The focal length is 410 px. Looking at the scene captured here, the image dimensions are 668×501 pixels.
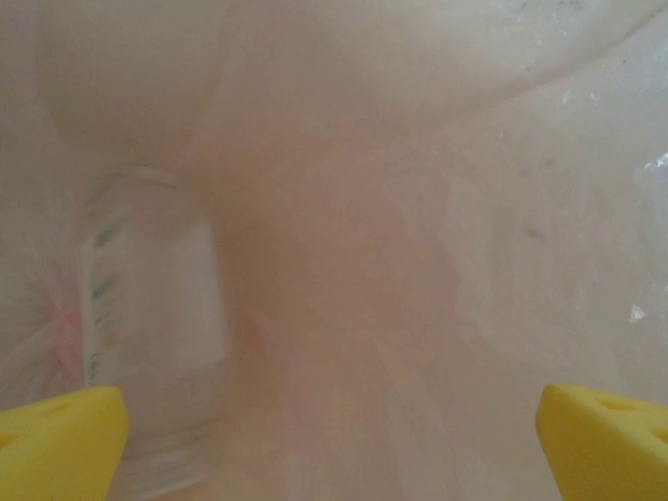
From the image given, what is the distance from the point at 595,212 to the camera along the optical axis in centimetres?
32.7

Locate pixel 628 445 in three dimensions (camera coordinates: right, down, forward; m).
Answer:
(0.049, 0.032, 0.066)

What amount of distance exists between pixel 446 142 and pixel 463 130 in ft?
0.05

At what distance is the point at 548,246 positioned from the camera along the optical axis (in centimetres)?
32.7

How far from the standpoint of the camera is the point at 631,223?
0.32 meters

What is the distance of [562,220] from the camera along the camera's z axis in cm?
33.1

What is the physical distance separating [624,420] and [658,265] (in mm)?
355

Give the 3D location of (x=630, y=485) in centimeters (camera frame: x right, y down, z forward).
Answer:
(4.9, 3.8, 6.6)

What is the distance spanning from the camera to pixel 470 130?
1.025 ft

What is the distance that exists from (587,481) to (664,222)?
0.33 meters

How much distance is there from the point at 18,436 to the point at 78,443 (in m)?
0.01

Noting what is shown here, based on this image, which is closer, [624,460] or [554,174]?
[624,460]

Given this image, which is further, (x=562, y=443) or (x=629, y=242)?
(x=629, y=242)

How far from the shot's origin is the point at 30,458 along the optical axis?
0.06m

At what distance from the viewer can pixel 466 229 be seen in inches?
12.46

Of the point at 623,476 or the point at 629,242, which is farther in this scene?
the point at 629,242

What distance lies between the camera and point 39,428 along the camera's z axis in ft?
0.23
